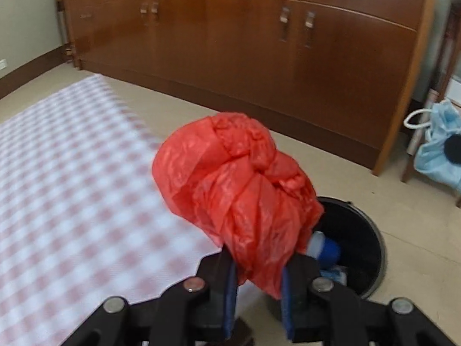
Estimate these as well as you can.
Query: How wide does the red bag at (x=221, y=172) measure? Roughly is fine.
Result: 5 centimeters
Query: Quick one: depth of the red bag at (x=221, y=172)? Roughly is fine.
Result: 10 centimeters
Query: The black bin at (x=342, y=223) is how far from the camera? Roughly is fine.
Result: 54 centimeters
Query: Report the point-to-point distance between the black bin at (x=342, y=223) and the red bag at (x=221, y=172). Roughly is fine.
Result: 50 centimeters
